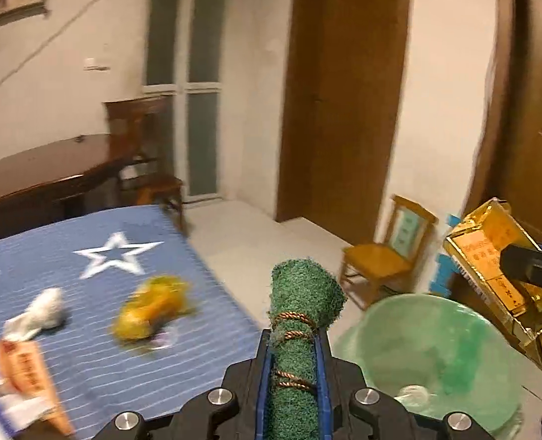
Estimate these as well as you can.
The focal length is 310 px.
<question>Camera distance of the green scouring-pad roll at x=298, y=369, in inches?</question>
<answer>3.8 in</answer>
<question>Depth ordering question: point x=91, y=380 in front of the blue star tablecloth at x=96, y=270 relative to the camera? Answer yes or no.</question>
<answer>yes</answer>
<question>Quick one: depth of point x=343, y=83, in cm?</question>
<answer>172.9 cm</answer>
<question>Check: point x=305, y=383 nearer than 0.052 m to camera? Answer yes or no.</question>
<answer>no</answer>
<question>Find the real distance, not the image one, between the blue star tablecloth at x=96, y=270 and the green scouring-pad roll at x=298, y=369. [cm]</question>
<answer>44.7 cm</answer>
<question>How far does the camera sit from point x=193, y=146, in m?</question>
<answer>2.381 m</answer>
